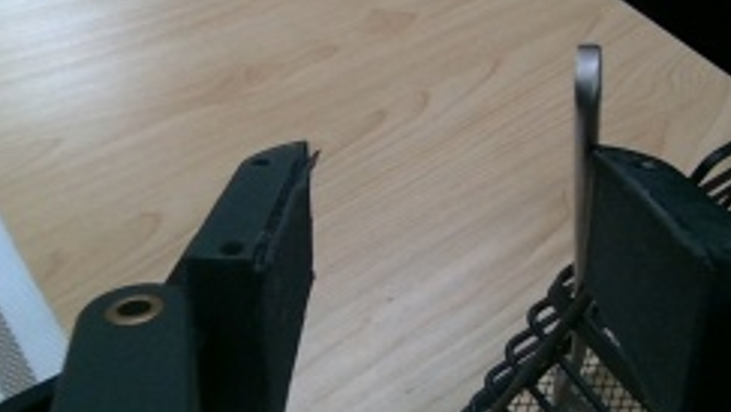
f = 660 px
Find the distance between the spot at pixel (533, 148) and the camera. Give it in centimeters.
35.9cm
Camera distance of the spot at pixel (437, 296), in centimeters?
29.2cm
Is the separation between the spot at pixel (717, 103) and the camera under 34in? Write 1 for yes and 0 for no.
1
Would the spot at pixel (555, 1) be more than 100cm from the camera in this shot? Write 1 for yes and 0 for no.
0
